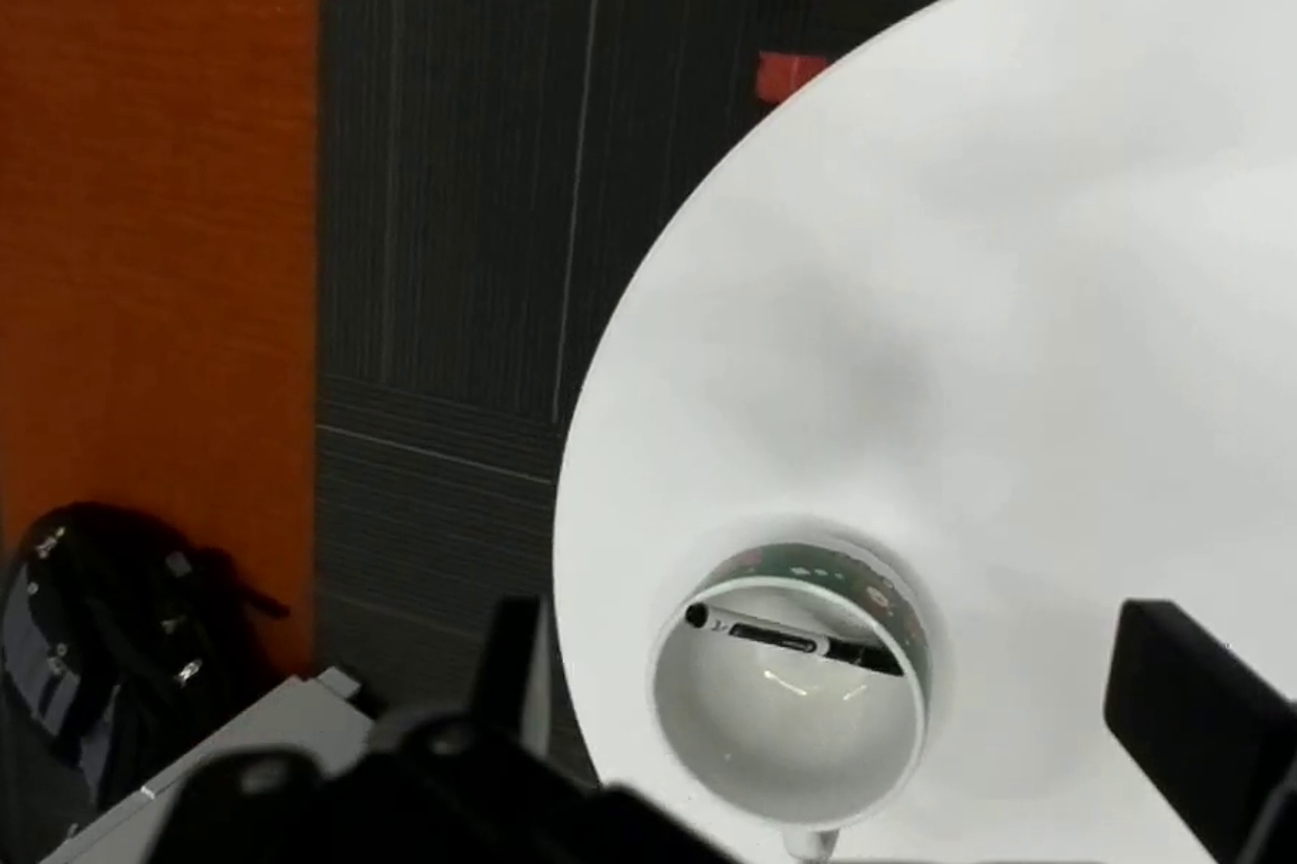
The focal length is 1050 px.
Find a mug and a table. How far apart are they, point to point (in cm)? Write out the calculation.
Mug: pixel (792, 727), depth ≈ 50.8 cm
Table: pixel (1077, 356), depth ≈ 43.9 cm
Difference in the image plane ≈ 20.2 cm
Depth difference = 50.8 - 43.9 = 6.9 cm
Distance = √(difference in the image plane² + depth difference²) = √(20.2² + 6.9²) = 21.3 cm
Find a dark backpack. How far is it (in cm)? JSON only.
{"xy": [113, 657], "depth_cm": 149.0}
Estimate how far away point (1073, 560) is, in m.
0.465
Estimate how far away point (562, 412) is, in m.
1.314
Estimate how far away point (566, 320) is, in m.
1.275
